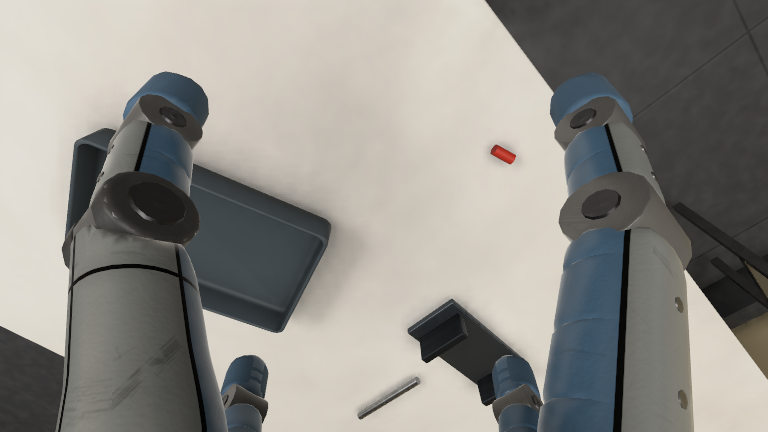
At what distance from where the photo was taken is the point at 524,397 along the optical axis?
12.7 cm

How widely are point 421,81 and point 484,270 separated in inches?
8.29

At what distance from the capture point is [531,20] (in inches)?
36.57

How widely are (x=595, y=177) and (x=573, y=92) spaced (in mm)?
33

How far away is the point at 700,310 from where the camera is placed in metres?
0.44

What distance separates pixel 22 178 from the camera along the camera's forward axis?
14.03 inches

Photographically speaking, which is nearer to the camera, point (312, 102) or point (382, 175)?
point (312, 102)

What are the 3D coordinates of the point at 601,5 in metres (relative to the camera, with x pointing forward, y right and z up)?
(0.912, 0.525, 0.508)

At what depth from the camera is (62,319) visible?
1.466 ft

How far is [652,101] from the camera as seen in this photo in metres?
1.02

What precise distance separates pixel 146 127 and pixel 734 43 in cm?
134.7

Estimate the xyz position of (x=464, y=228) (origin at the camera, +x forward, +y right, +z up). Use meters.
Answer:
(0.382, 0.081, -0.013)

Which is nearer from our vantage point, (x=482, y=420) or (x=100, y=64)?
(x=100, y=64)

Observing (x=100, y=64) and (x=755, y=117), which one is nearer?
(x=100, y=64)

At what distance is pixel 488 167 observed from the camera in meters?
0.35

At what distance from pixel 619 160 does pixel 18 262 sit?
0.55 meters

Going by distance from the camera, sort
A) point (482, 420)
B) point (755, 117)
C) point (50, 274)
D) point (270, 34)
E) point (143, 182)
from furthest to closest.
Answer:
point (755, 117), point (482, 420), point (50, 274), point (270, 34), point (143, 182)

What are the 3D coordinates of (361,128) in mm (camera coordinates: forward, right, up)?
(332, -20, 77)

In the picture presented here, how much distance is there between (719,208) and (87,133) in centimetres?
157.1

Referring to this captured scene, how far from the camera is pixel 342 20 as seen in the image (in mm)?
290

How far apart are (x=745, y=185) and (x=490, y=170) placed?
50.41 inches

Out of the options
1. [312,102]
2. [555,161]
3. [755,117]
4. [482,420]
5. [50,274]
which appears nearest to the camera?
[312,102]

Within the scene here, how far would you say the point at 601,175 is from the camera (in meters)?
0.07
